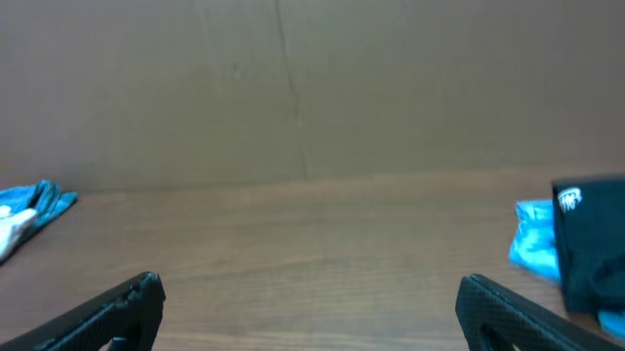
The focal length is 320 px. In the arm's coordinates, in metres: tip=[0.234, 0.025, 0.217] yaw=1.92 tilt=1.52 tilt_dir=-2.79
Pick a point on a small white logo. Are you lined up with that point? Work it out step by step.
Small white logo: at (569, 196)
Where the gripper would land if it went straight down: below the image
Error right in the image: about 0.281 m
Error up in the image: about 0.247 m
Image right, in the arm's axes = (cos(yaw), sin(yaw)) = (cos(1.92), sin(1.92)) = (-0.342, 0.940)
Image up, in the arm's axes = (-sin(yaw), cos(yaw)) = (-0.940, -0.342)
Move = error right * image right + error up * image up = 0.281 * (-0.342, 0.940) + 0.247 * (-0.940, -0.342) = (-0.328, 0.180) m
Target = tip + move = (0.234, 0.025) + (-0.328, 0.180) = (-0.094, 0.205) m
Length of the move = sqrt((-0.328)^2 + 0.180^2) = 0.374 m
Lined up (within 0.02 m)? 0.374 >= 0.02, so no
